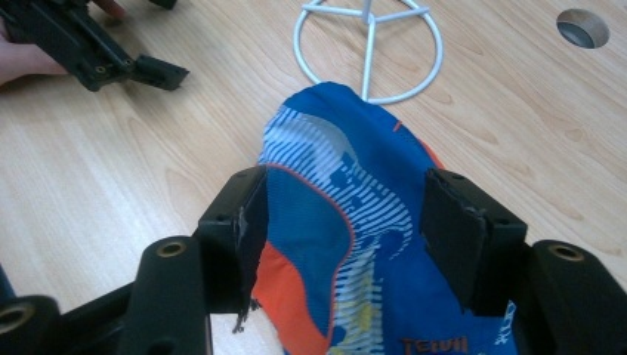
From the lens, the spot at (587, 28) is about 32.1 cm away.
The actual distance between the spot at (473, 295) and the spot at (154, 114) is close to 27.0 cm.
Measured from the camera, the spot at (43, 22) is 20.4 cm away.
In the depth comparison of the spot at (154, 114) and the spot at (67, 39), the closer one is the spot at (67, 39).
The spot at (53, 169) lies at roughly 24.9 cm from the camera.
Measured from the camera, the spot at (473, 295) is 7.4 cm away.
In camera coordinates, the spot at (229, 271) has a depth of 7.5 cm.
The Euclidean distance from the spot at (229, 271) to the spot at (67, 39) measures 22.1 cm.
